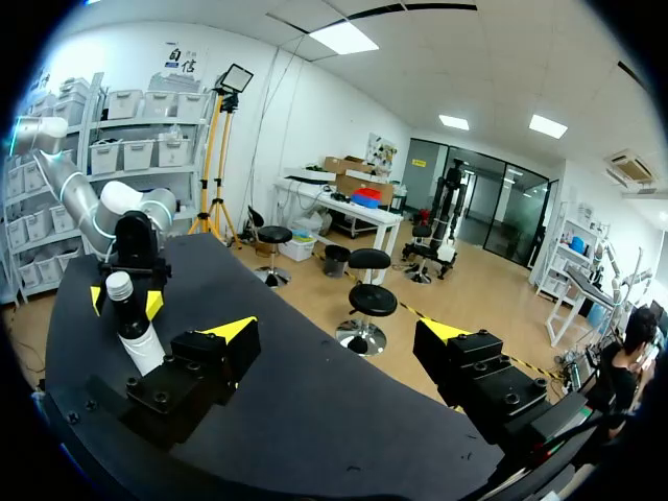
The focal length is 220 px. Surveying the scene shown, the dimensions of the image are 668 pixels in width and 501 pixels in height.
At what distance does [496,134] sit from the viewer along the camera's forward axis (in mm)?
2860

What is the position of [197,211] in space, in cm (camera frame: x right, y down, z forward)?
(-133.6, -34.3, 174.8)

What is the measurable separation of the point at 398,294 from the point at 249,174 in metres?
2.13

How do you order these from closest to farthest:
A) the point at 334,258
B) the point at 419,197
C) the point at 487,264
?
1. the point at 334,258
2. the point at 487,264
3. the point at 419,197

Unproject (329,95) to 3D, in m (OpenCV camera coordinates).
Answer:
(-0.146, -2.200, 2.631)

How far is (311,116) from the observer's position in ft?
8.55

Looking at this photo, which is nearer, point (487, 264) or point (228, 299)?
point (228, 299)

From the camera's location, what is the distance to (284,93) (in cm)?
215.5

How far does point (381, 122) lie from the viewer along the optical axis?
3740 mm

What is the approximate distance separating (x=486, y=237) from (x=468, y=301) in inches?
108.89

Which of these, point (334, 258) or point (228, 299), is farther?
point (334, 258)

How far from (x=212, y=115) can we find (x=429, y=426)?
6.925ft

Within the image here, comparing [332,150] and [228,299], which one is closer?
[228,299]

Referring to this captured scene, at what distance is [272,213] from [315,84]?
75.62 inches

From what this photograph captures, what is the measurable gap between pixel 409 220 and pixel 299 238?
3.48 m

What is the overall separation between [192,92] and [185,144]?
0.77m

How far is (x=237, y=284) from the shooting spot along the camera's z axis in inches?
21.48

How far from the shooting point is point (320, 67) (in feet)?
7.50

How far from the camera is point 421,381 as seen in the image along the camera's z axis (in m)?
1.13

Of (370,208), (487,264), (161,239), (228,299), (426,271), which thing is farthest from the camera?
(487,264)

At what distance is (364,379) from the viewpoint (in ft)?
1.12

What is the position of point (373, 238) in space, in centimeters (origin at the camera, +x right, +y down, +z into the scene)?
(53.7, -14.8, 348.3)

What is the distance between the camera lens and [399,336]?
152.2cm
